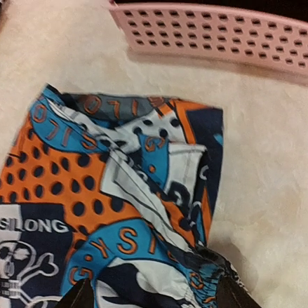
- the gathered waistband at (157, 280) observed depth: 6.7 in.
